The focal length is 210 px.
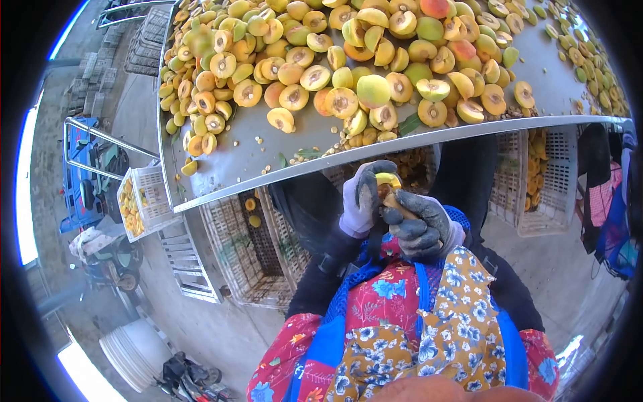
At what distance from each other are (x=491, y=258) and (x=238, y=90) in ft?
2.06

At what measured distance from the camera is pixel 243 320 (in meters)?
1.25

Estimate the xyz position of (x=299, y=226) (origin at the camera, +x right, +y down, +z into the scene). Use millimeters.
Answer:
(-78, 68, 512)

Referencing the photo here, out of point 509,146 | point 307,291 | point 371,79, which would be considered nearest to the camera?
point 371,79

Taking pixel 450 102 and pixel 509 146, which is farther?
pixel 509 146

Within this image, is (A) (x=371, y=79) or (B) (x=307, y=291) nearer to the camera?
(A) (x=371, y=79)

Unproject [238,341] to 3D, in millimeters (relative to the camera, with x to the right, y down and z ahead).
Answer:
(-845, 1309, 1411)

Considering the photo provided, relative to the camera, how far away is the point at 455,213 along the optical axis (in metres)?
0.36

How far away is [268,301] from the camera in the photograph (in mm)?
791

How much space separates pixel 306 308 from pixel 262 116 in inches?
17.10

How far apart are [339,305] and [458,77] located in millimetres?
425

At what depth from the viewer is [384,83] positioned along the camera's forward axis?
0.31 m

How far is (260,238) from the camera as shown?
1013 mm

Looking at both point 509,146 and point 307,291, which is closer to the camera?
point 307,291

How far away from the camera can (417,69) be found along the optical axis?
0.33 m

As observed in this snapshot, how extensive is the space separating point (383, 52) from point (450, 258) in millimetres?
371

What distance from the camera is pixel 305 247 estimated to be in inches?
20.87

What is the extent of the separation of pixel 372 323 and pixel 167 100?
855 mm

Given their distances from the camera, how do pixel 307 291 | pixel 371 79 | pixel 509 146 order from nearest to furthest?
pixel 371 79, pixel 307 291, pixel 509 146

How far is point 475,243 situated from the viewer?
0.879 feet

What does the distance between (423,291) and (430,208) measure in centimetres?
11.5

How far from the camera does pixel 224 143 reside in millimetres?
499

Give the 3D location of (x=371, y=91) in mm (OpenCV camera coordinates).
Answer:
(67, -176, 300)
